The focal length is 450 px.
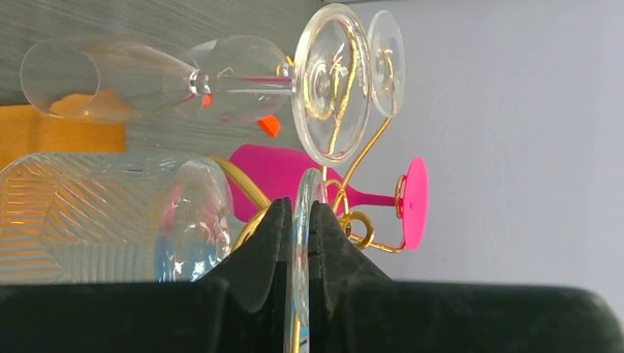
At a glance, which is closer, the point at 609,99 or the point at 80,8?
the point at 80,8

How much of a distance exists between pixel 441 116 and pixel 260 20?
38.0cm

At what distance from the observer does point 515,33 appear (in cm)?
78.3

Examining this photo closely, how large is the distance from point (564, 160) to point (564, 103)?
0.096m

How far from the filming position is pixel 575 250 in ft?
2.445

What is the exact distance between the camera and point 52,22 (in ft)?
1.374

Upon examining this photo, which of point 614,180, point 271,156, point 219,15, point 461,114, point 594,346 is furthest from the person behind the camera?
point 461,114

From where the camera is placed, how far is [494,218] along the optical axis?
31.64 inches

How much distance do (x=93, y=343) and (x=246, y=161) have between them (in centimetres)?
37.5

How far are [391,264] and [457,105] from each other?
13.07 inches

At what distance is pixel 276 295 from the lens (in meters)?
0.072

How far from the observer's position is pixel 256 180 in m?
0.390

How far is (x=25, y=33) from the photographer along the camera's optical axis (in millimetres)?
397

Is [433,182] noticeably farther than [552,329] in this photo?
Yes

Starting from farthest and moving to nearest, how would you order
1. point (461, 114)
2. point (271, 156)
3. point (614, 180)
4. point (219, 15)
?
point (461, 114)
point (614, 180)
point (219, 15)
point (271, 156)

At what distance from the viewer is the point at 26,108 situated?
38.8 cm

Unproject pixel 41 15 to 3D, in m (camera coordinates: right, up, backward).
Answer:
(-0.257, 0.153, -0.409)

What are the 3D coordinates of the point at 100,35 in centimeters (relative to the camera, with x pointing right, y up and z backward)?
(-22.7, 15.2, -46.5)

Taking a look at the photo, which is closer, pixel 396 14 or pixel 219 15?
pixel 219 15

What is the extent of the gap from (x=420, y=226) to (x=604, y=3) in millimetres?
614

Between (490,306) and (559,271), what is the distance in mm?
839

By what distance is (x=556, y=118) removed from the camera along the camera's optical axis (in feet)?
2.481

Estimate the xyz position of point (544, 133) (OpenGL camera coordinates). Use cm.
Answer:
(39.9, 7.4, -76.4)
